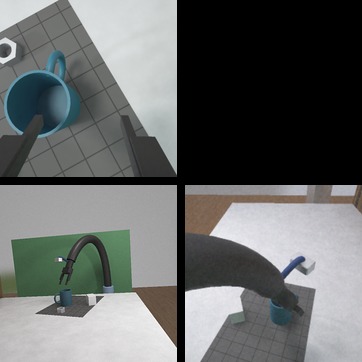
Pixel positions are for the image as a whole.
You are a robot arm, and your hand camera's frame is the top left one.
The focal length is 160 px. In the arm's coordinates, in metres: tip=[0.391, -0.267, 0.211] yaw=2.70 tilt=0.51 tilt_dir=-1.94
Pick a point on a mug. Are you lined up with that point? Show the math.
Mug: pixel (42, 99)
Spot straight below the gripper: (89, 116)
Error right in the image ≈ -0.075 m
Error up in the image ≈ 0.029 m
Image right, in the arm's axes = (cos(yaw), sin(yaw)) = (cos(2.70), sin(2.70)) = (-0.904, 0.427)
Image up, in the arm's axes = (-sin(yaw), cos(yaw)) = (-0.427, -0.904)
Move = error right × image right + error up × image up = -0.075 × (-0.904, 0.427) + 0.029 × (-0.427, -0.904) = (0.055, -0.058) m
Target = tip + move = (0.391, -0.267) + (0.055, -0.058) = (0.446, -0.325) m
Distance to move = √(0.055² + (-0.058)²) = 0.080 m
Lined up (within 0.02 m)? 0.080 ≥ 0.02, so no
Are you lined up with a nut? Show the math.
Nut: pixel (2, 49)
Spot straight below the gripper: (89, 116)
Error right in the image ≈ -0.146 m
Error up in the image ≈ 0.110 m
Image right, in the arm's axes = (cos(yaw), sin(yaw)) = (cos(2.70), sin(2.70)) = (-0.904, 0.427)
Image up, in the arm's axes = (-sin(yaw), cos(yaw)) = (-0.427, -0.904)
Move = error right × image right + error up × image up = -0.146 × (-0.904, 0.427) + 0.110 × (-0.427, -0.904) = (0.085, -0.162) m
Target = tip + move = (0.391, -0.267) + (0.085, -0.162) = (0.476, -0.429) m
Distance to move = √(0.085² + (-0.162)²) = 0.183 m
Lined up (within 0.02 m)? 0.183 ≥ 0.02, so no
